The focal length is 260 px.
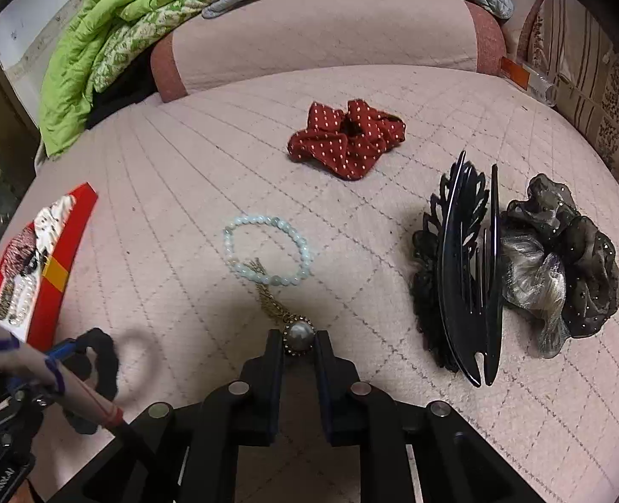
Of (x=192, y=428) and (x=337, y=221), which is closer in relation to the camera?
(x=192, y=428)

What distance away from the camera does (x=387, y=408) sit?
0.064m

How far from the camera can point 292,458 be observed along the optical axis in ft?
0.300

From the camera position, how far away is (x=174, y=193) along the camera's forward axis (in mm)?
219

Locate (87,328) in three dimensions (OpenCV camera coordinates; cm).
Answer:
(-17.7, 5.8, 14.5)

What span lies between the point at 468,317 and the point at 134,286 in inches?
8.35

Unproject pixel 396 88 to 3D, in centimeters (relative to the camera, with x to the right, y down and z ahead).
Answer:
(11.9, -22.2, 28.9)

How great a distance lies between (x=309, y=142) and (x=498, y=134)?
0.696 feet

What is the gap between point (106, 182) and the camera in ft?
0.893

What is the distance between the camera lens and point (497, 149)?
195mm

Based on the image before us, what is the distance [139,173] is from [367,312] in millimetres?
298

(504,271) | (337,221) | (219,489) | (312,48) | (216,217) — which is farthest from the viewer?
(312,48)

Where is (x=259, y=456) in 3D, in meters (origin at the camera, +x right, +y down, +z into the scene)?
(-0.022, 0.095, 0.093)

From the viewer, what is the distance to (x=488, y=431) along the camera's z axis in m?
0.082

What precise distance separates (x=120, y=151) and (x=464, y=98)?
52.5cm

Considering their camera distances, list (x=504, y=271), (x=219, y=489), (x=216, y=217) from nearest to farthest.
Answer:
(x=219, y=489) → (x=504, y=271) → (x=216, y=217)

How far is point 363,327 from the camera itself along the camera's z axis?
0.417ft

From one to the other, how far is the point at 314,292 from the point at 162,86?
0.601 m

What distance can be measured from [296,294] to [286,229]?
1.88 inches

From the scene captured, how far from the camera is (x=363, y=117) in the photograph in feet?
0.594

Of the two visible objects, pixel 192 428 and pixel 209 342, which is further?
pixel 209 342

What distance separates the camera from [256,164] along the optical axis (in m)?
0.221

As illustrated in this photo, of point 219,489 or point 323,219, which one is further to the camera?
point 323,219
